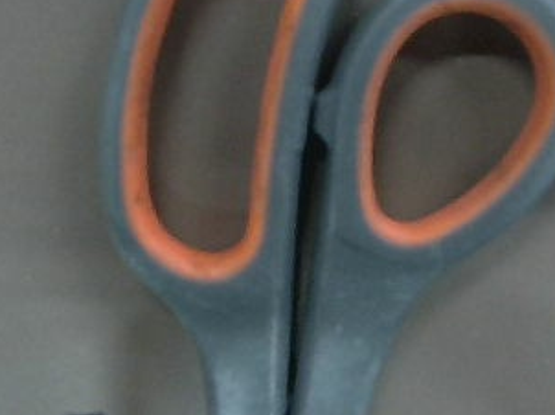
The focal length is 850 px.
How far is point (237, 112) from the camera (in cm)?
15.0
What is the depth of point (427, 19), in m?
0.144
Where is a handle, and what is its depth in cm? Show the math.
Position in the image: (230, 294)
Edges: (102, 152), (298, 179)
Size in the image = √((298 − 102)² + (179 − 152)²) = 198 px
Physical size ≈ 3.4 cm
Distance from the camera = focal length × physical size ÷ size in the image = 850 × 3.4 ÷ 198 = 14.6 cm
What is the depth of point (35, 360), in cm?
15.3
